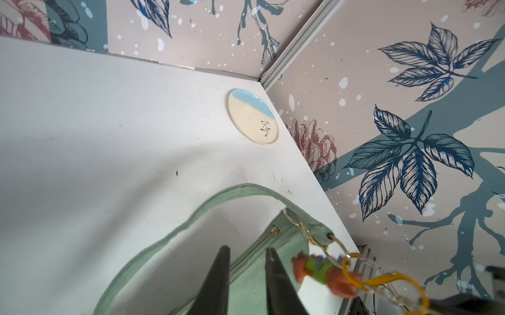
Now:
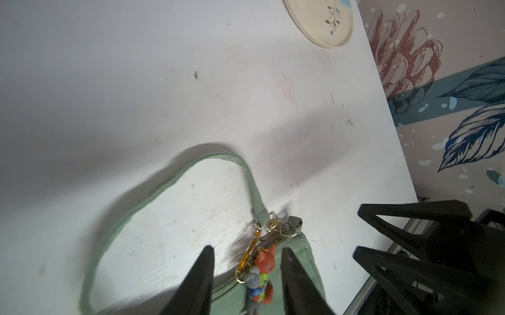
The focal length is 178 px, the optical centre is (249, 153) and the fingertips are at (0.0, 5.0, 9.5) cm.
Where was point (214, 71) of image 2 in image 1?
[189, 168]
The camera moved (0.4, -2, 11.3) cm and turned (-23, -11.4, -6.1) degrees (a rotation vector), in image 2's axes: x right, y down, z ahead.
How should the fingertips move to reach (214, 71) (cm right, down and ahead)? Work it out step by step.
Same point in image 1: (189, 168)
Lens distortion: small, but non-square pixels can throw off triangulation
Estimated depth ~ 24.7 cm
Right of the camera ~ -4.9 cm
Down from the camera ~ -10.8 cm
From the fingertips = (right, down, depth) - fingertips = (-4.9, -10.8, 24.7) - (0.0, 5.0, 9.5) = (-4.9, -15.8, 15.2) cm
Between the fingers? no
